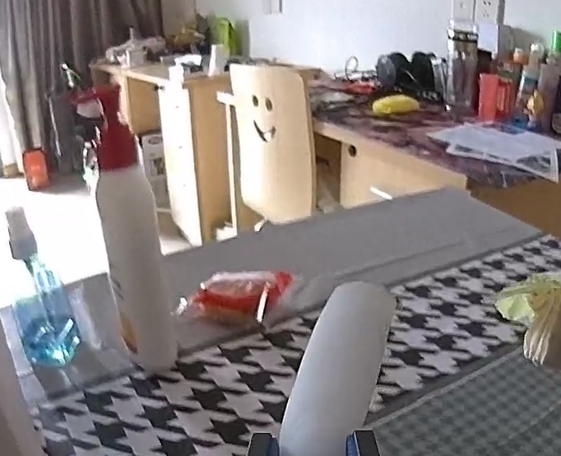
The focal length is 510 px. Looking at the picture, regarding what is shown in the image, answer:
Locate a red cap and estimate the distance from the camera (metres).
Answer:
[116, 144], 0.301 metres

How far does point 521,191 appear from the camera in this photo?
77.1cm

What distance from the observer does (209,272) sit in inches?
18.62

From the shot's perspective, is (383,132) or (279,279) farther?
(383,132)

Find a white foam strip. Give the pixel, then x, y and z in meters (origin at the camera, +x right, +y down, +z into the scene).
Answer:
[336,394], at (0.014, 0.043, 0.126)

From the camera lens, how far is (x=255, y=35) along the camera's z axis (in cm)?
236.3

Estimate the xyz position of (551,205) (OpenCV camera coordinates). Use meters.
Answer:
(0.505, -0.059, 0.860)

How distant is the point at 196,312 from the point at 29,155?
10.007 ft

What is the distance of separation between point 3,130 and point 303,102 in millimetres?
3042

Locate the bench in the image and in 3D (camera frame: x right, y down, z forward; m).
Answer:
(471, 452), at (0.115, 0.132, 0.268)

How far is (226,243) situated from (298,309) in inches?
5.65

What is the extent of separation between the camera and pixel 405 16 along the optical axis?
1.51 m

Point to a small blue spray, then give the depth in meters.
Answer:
(44,312), 0.343 meters

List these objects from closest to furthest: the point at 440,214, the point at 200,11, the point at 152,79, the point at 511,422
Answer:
the point at 511,422, the point at 440,214, the point at 152,79, the point at 200,11

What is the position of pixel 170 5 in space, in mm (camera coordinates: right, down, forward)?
(-765, -1570, 3246)

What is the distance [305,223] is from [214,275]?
147 mm

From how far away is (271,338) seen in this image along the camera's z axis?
381 mm

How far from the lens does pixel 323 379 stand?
130 mm

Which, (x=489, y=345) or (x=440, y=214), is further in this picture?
(x=440, y=214)

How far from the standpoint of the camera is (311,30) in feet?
6.46

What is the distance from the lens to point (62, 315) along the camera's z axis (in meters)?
0.36
